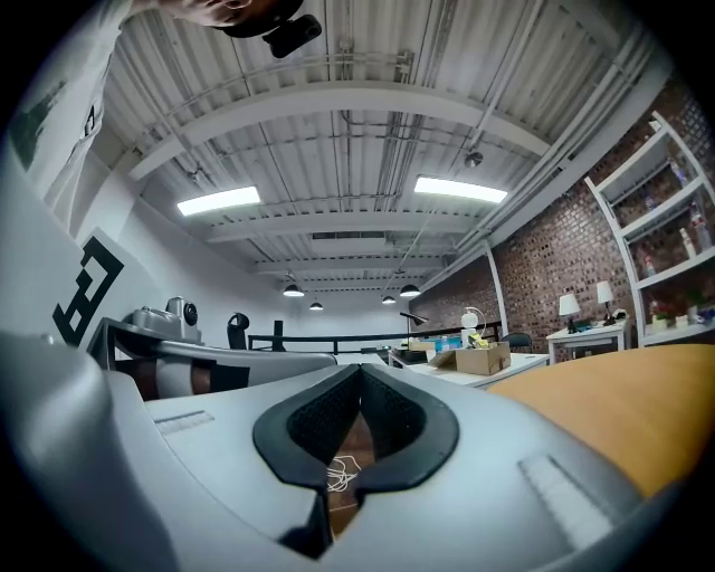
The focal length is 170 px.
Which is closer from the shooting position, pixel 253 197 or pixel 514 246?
pixel 253 197

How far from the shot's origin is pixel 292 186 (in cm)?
208.2

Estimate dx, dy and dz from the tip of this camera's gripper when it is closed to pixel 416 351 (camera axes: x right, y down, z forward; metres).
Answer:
(0.520, 0.578, 1.310)

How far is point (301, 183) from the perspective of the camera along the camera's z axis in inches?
81.15

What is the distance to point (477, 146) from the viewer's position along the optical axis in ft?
4.724

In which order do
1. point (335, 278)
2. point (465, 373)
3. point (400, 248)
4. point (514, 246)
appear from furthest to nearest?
point (335, 278), point (400, 248), point (514, 246), point (465, 373)

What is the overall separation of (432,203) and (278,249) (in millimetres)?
3498

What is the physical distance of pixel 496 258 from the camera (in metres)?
2.622

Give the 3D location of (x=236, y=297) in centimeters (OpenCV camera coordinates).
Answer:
(-299.1, 38.2, 352.0)

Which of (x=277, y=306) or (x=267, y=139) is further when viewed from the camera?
(x=277, y=306)

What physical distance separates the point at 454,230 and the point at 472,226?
1.400 feet

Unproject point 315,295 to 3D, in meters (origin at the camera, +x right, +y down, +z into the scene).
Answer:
(-1.477, 0.453, 5.495)

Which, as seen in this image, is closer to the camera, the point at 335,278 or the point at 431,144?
the point at 431,144

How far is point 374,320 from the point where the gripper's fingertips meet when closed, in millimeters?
5350

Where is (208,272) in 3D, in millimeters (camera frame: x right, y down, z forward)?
(-3015, -199, 2669)

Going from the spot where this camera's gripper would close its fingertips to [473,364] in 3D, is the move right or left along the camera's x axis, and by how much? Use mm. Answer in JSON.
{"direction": "right", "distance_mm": 614}

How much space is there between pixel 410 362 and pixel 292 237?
3.215m

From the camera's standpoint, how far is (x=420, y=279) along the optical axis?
5.361m

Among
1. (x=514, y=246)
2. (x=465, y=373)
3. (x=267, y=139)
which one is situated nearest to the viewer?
(x=465, y=373)

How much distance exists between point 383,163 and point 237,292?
4122 millimetres

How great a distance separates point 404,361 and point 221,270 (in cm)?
393.7

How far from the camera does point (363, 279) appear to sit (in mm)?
5238

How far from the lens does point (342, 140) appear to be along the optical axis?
1.505m

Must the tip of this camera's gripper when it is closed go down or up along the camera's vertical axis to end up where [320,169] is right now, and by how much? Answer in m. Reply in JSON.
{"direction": "up", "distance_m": 1.489}

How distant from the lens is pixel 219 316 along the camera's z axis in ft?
9.561

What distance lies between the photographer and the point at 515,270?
220.2 cm

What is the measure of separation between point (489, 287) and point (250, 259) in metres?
5.836
